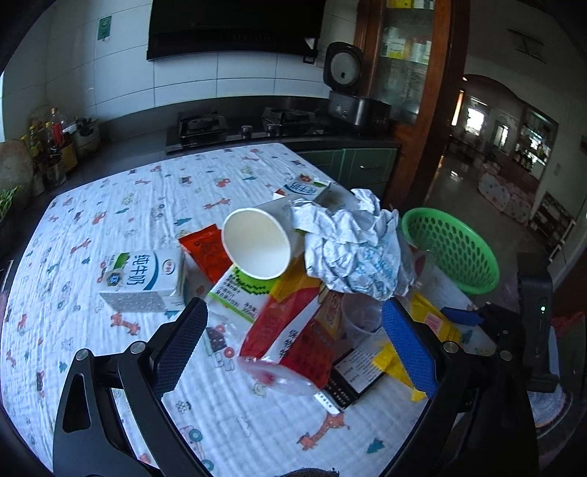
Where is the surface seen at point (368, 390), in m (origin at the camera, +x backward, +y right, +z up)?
(-0.177, 0.072, -0.151)

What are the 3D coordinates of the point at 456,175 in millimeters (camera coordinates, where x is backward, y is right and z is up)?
(-3337, 3026, 1155)

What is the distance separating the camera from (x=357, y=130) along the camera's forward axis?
971mm

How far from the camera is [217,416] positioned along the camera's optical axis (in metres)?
0.146

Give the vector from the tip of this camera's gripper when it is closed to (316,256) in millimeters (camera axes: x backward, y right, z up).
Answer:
(-49, 17, 19)

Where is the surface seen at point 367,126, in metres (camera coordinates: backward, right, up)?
(-0.951, 0.346, 0.525)

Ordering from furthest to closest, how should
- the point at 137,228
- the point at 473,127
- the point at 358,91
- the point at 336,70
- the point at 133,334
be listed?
the point at 473,127, the point at 358,91, the point at 336,70, the point at 137,228, the point at 133,334

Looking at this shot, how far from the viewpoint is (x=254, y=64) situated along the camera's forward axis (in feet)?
3.030

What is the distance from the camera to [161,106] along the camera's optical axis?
32.76 inches

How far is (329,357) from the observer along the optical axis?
0.523 feet

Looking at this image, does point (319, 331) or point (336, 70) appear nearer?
point (319, 331)

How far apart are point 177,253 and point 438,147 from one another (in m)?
1.353

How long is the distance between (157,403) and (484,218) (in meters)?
3.330

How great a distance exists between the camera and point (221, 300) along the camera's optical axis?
0.188 m

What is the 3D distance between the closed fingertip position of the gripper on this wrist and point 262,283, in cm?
9.2

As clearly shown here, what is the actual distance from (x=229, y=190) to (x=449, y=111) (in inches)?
48.95

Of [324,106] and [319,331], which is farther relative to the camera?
[324,106]

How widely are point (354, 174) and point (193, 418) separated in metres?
1.076

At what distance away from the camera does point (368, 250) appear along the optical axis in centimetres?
16.6

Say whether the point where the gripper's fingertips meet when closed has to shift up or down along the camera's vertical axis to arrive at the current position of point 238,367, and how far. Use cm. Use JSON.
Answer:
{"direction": "down", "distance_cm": 9.1}

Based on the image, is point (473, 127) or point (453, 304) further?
point (473, 127)

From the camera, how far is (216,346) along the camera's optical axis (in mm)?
201

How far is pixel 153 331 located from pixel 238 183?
339mm

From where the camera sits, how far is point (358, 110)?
90.9 centimetres

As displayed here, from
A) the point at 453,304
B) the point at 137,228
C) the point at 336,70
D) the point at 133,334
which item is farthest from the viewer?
the point at 336,70

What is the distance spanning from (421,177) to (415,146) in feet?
0.654

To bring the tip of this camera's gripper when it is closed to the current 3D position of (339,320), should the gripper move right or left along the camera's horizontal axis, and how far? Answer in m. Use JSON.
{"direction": "right", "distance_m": 0.040}
